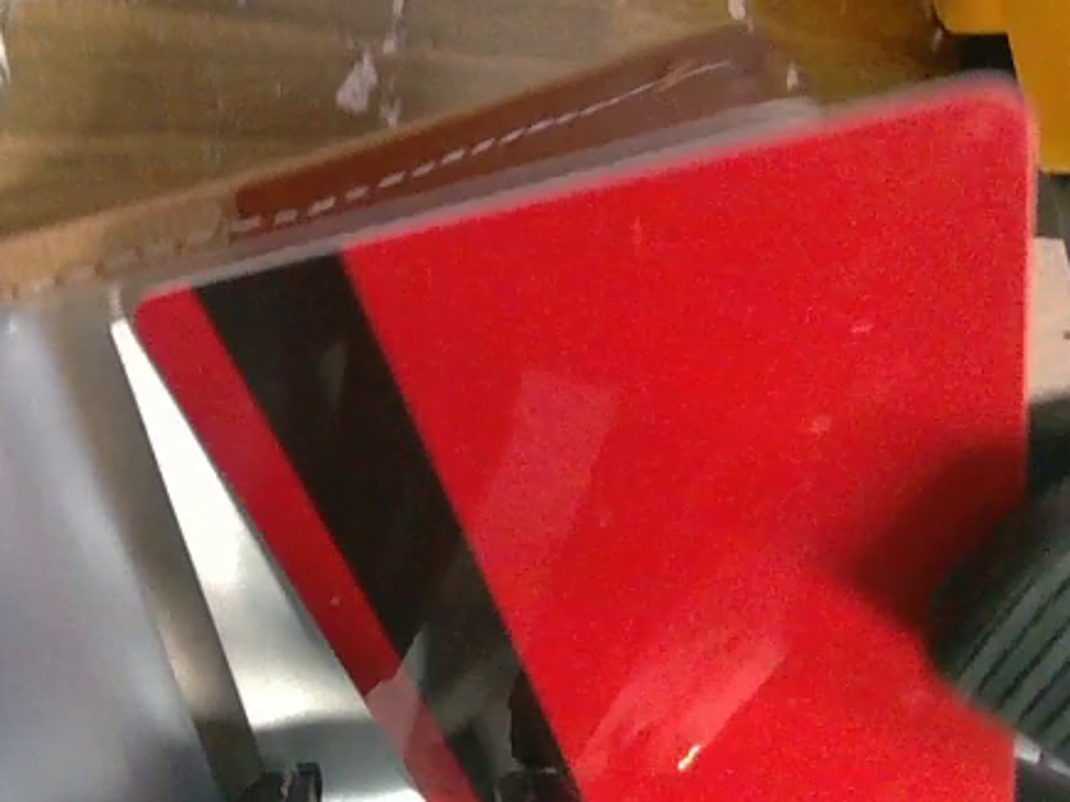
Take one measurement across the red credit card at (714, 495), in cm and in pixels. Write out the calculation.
Actual size ~ 5.5 cm
Edges: (231, 485), (1015, 502)
Size in the image = sqrt((1015 - 231)**2 + (502 - 485)**2) = 784 px
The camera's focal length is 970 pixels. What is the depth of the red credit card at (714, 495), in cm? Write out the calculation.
Distance = focal length * actual size / size in the image = 970 * 5.5 / 784 = 6.8 cm
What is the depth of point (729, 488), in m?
0.064
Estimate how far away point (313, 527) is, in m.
0.078
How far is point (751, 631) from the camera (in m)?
0.072
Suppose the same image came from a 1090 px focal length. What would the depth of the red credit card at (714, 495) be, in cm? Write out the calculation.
Distance = focal length * actual size / size in the image = 1090 * 5.5 / 784 = 7.6 cm
